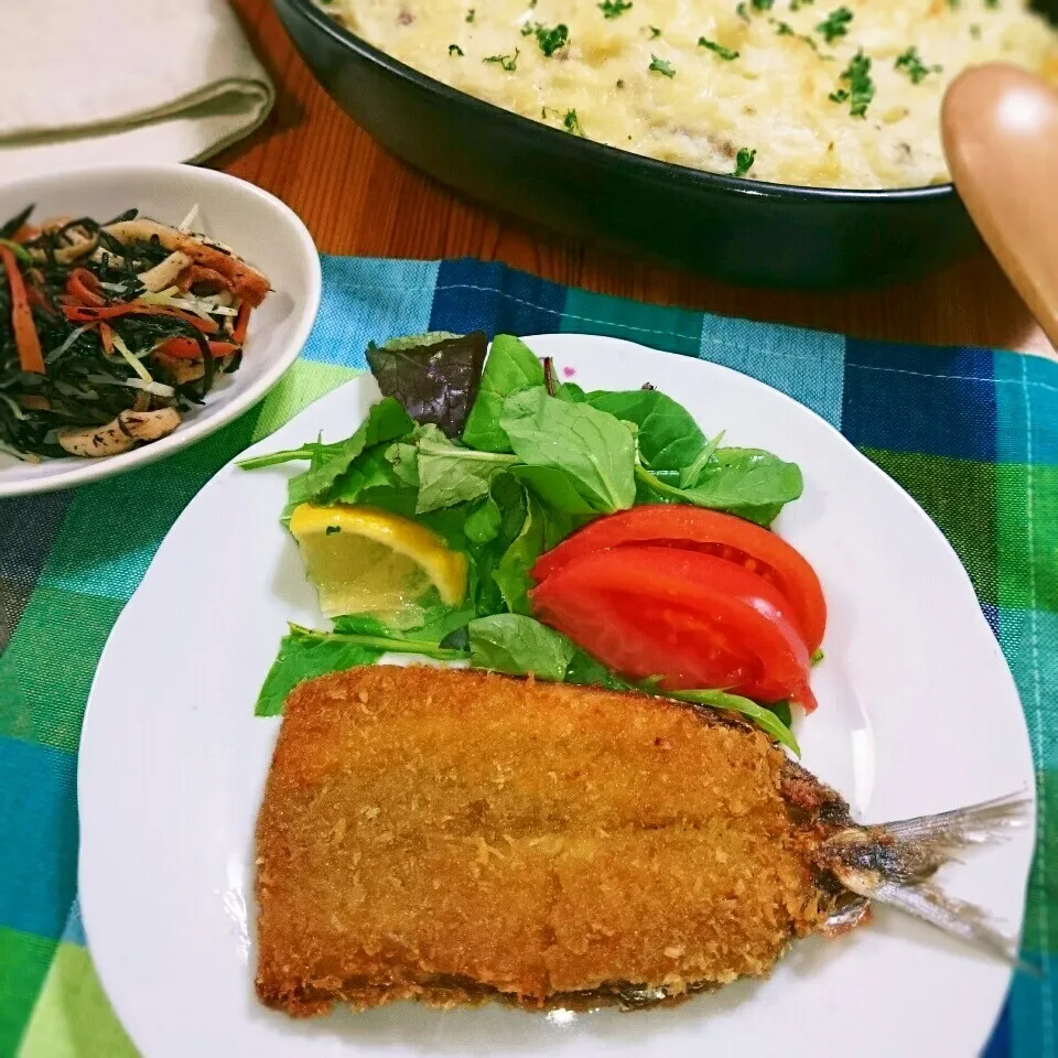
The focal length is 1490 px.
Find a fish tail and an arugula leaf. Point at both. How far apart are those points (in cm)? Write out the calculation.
Fish tail: pixel (916, 863), depth ≈ 32.7 cm
Arugula leaf: pixel (735, 485), depth ≈ 37.0 cm
Offset in the image plane ≈ 9.0 cm
Depth offset = 37.0 - 32.7 = 4.3 cm
Total distance = √(offset in the image plane² + depth offset²) = √(9.0² + 4.3²) = 10.0 cm
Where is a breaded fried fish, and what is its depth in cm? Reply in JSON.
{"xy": [554, 848], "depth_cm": 33.2}
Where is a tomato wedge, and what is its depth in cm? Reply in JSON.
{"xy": [706, 541], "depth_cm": 36.1}
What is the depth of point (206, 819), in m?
0.34
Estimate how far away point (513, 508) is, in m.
0.38
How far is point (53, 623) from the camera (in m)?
0.38
